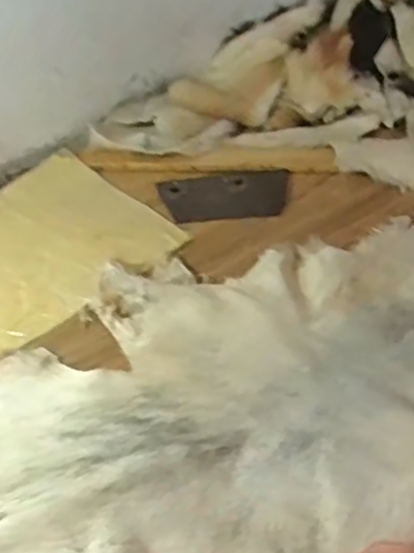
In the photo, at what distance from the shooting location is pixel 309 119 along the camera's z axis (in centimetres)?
99.5

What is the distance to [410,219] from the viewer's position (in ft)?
2.625

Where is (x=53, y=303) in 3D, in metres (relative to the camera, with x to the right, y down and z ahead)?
(-0.167, 0.031, 0.759)

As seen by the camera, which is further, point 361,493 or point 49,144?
point 49,144

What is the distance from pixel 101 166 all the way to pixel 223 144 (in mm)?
169

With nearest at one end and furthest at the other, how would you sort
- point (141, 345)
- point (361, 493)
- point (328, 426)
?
point (361, 493), point (328, 426), point (141, 345)

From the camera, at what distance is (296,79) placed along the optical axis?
0.983 metres

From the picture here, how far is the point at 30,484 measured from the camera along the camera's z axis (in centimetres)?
57.7

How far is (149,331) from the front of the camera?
70.0 cm

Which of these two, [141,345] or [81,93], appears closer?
[141,345]

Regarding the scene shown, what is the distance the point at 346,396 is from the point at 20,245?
460mm

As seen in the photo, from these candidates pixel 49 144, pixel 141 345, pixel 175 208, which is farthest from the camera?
pixel 49 144

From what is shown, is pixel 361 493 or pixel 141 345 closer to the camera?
pixel 361 493

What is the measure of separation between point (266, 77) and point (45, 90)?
306mm

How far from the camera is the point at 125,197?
0.906m

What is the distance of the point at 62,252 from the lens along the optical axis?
2.744 feet

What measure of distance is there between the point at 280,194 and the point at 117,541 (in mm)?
510

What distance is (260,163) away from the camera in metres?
0.916

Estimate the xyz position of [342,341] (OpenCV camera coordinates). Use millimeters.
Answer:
(135, 65, 663)

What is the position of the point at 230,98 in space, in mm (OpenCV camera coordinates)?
(35, -252, 994)

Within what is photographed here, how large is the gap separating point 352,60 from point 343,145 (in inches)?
5.62

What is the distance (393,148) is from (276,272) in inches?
11.03

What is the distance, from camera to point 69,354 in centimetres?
70.8
